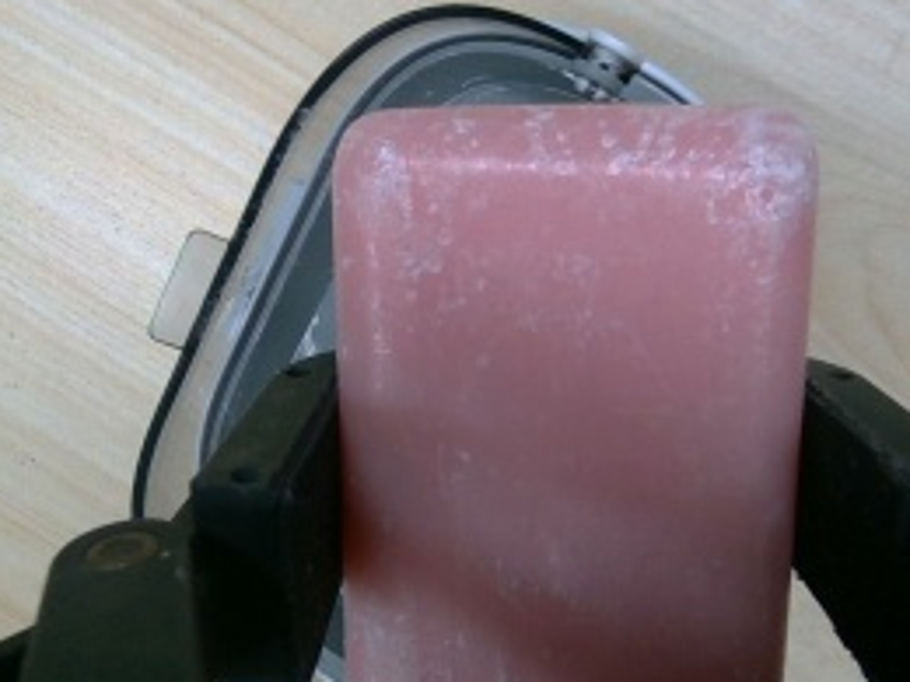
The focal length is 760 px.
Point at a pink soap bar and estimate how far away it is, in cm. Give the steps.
Pixel: (572, 243)
Edge pixels: (345, 427), (796, 440)
Apparent span = √((796 − 345)² + (440 − 427)²) = 451 px
Real span ≈ 4.8 cm
Depth = focal length × real span ÷ apparent span = 760 × 4.8 ÷ 451 = 8.1 cm
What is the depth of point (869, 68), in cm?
16.2
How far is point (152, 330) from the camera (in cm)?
19.1
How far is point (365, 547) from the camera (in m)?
0.085
